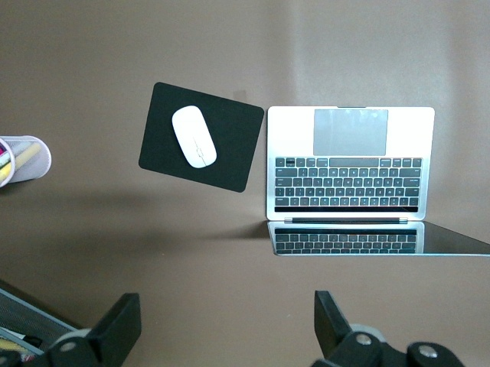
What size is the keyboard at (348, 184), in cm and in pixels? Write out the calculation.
Real size ~ 27.2 cm
Opposite edges: (275, 184), (419, 184)
Apparent size = 419 - 275 = 144 px
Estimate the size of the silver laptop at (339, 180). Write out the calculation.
Real size ~ 30.1 cm
Opposite edges: (267, 180), (427, 181)
Apparent size = sqrt((427 - 267)**2 + (181 - 180)**2) = 160 px
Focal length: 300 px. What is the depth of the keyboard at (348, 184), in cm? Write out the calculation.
Depth = focal length * real size / apparent size = 300 * 27.2 / 144 = 56.7 cm
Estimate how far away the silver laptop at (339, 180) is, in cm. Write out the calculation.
Depth = focal length * real size / apparent size = 300 * 30.1 / 160 = 56.4 cm
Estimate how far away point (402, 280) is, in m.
0.584
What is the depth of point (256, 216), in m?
0.569
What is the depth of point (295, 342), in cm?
60.5
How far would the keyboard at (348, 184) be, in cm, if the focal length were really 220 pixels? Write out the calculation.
Depth = focal length * real size / apparent size = 220 * 27.2 / 144 = 41.6 cm
